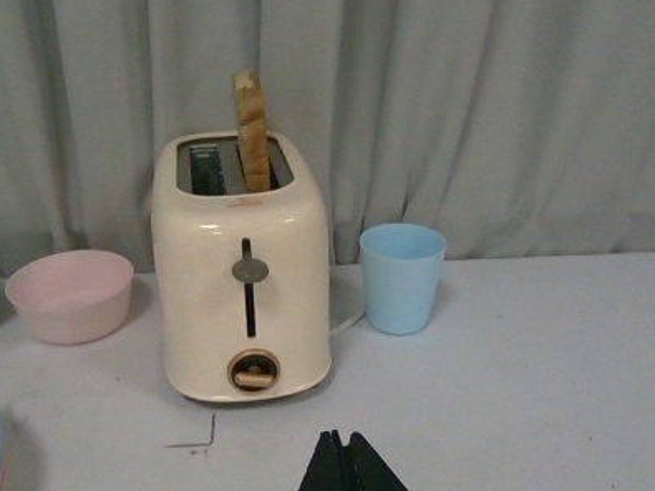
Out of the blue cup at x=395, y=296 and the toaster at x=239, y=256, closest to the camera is the toaster.
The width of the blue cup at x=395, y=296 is 6cm.
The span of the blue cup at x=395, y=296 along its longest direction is 10cm.
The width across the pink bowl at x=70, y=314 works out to 11cm.
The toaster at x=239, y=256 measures 12cm across.
